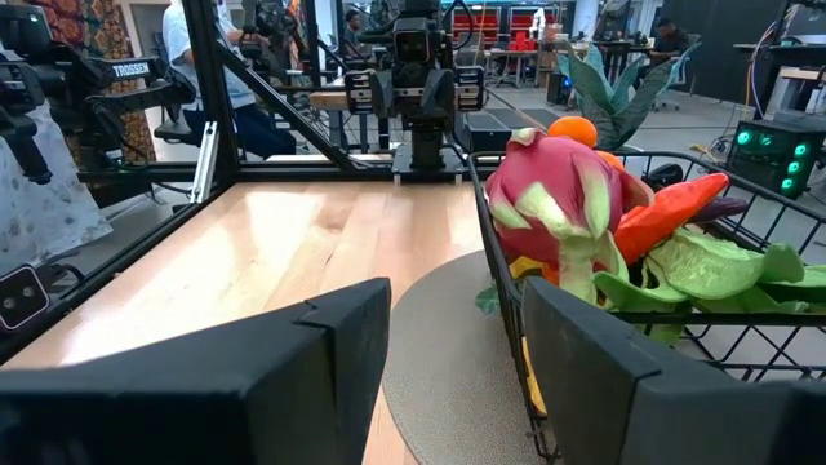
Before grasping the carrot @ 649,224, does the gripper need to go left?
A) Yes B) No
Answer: B
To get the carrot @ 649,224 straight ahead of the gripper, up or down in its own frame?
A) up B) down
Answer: B
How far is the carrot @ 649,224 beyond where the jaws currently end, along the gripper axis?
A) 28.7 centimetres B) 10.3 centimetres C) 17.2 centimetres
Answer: C
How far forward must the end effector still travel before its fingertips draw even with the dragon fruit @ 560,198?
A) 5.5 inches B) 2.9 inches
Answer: A
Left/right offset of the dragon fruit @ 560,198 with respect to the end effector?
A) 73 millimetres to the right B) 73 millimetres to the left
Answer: A
